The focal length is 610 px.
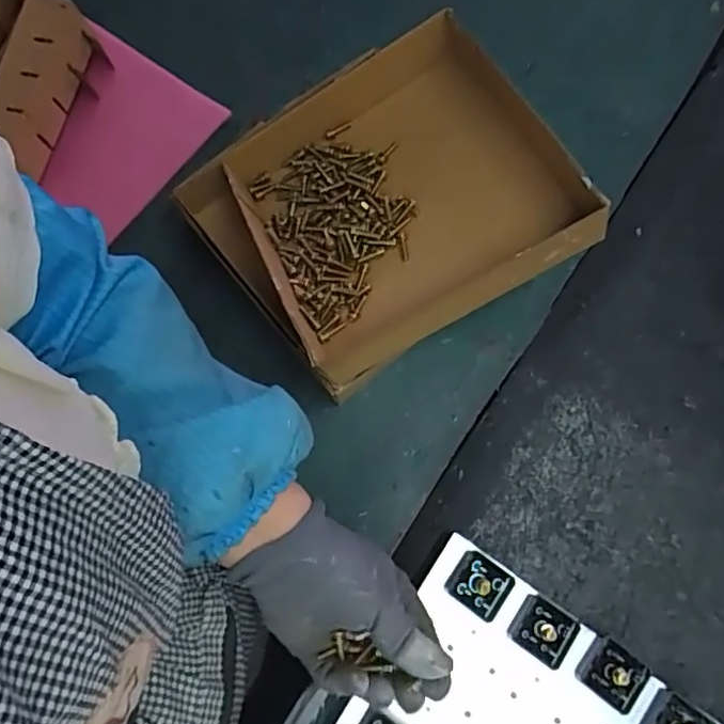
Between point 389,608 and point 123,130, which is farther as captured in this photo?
point 123,130

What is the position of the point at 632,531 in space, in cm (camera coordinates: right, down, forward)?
(20.2, 12.7, 46.6)

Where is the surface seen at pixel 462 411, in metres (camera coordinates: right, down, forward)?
(0.080, 0.040, 0.495)

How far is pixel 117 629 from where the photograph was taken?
23.5 cm

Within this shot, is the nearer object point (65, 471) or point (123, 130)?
point (65, 471)

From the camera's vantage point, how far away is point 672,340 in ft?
1.691

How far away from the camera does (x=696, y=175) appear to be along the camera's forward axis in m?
0.533

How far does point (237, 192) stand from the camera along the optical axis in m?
0.493

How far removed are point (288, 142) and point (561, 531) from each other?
0.387m

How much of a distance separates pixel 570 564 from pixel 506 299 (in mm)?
212

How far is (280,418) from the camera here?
1.130ft

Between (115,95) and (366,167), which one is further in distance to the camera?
(115,95)

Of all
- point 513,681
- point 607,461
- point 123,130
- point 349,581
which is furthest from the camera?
point 123,130

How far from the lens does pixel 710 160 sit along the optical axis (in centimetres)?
53.5

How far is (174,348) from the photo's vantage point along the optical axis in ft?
1.147

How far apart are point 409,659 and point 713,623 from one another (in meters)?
0.247

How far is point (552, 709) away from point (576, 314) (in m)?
0.294

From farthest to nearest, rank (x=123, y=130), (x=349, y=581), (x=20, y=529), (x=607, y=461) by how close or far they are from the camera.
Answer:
(x=123, y=130)
(x=607, y=461)
(x=349, y=581)
(x=20, y=529)

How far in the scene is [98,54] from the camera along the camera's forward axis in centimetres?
57.6

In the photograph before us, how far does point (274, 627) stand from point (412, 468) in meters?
0.163

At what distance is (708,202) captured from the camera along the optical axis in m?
0.529

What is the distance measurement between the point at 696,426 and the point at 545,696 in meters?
0.236

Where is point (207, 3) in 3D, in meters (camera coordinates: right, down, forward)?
(-0.160, -0.369, 0.618)
